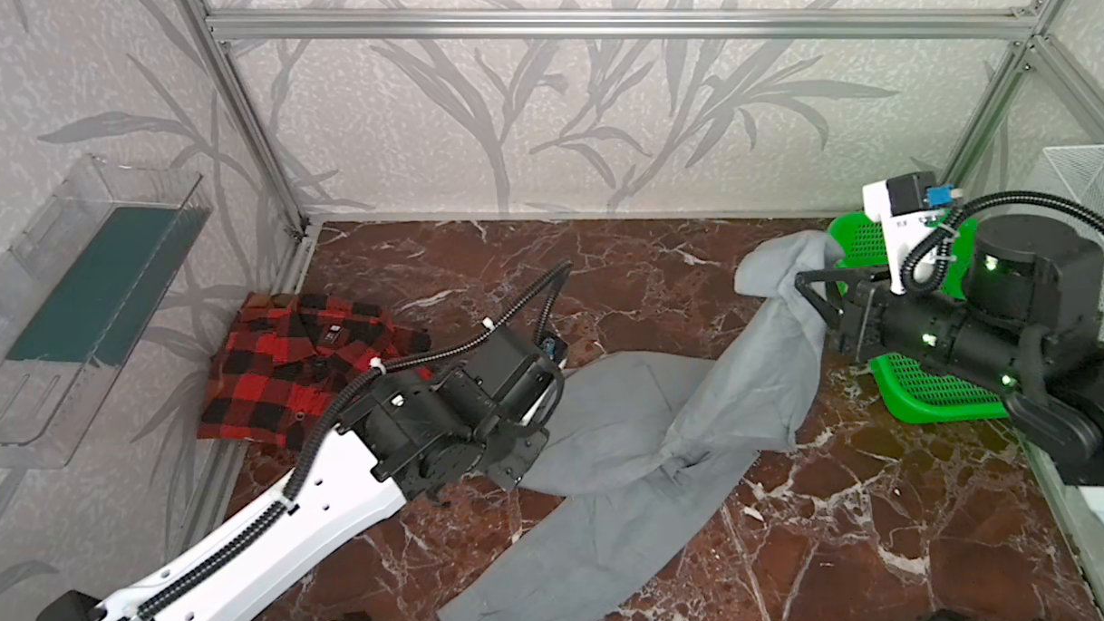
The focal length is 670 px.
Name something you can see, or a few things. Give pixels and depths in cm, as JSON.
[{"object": "aluminium frame horizontal bar", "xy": [218, 21], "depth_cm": 96.4}]
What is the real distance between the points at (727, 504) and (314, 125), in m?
0.893
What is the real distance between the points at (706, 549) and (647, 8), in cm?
76.0
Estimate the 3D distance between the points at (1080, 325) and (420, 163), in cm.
101.5
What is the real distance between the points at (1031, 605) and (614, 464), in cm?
54.2
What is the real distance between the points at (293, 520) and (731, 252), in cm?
91.4
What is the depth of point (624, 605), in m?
0.825
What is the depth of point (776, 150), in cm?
119.4
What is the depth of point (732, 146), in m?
1.181
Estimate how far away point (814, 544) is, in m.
0.871
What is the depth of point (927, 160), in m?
1.199
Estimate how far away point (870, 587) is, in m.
0.838
